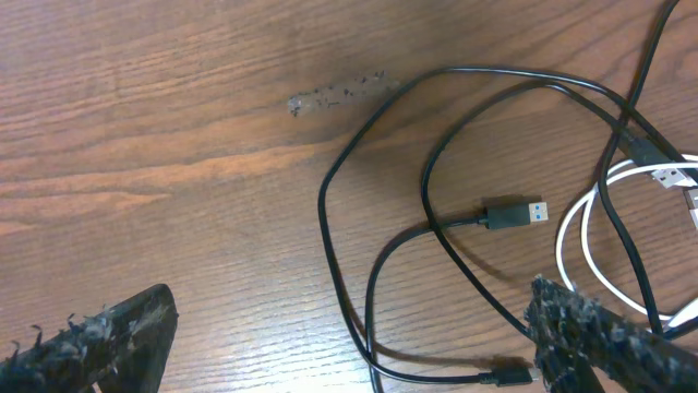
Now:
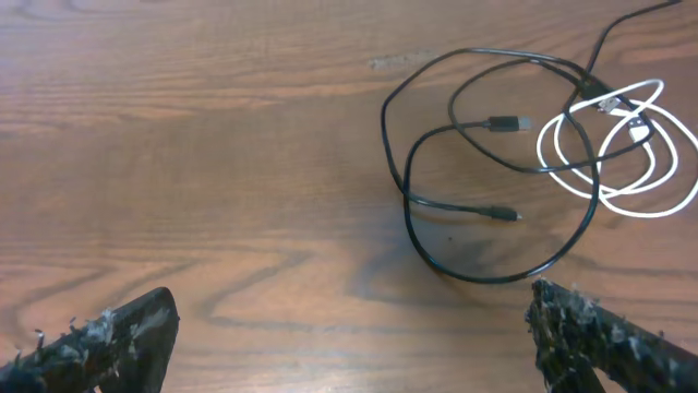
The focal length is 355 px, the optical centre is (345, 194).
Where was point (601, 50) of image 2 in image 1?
[655, 57]
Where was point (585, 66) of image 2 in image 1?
[627, 90]
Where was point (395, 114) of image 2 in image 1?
[341, 203]
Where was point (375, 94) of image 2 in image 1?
[307, 168]
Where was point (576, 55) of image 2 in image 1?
[613, 65]
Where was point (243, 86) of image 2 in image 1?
[96, 169]
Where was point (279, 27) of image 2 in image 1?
[132, 40]
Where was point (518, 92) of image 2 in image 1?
[526, 147]
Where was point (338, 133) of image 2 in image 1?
[259, 248]
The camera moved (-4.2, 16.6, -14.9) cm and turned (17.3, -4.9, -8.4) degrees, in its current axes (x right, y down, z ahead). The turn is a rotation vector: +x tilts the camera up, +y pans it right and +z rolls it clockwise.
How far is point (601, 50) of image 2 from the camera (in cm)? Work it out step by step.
In image 1: (655, 57)
Lens distortion: small
Without the rotation = (655, 57) rotated by (-17.3, 4.9, 8.4) degrees = (705, 213)
Shift in y = 213 - 50 = 163 px
Pixels from centre = 213 - 194 = 19 px
Depth = (focal length * move down - pixels from centre * move ahead) / shift = (355 * 16.6 - 19 * (-14.9)) / 163 = (5893 - (-283.1)) / 163 = 6176.1 / 163 = 37.9 cm
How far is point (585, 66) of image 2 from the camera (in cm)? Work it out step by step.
In image 1: (627, 90)
Lens distortion: small
Without the rotation = (627, 90) rotated by (-17.3, 4.9, 8.4) degrees = (677, 242)
Shift in y = 242 - 66 = 176 px
Pixels from centre = 242 - 194 = 48 px
Depth = (focal length * move down - pixels from centre * move ahead) / shift = (355 * 16.6 - 48 * (-14.9)) / 176 = (5893 - (-715.2)) / 176 = 6608.2 / 176 = 37.5 cm
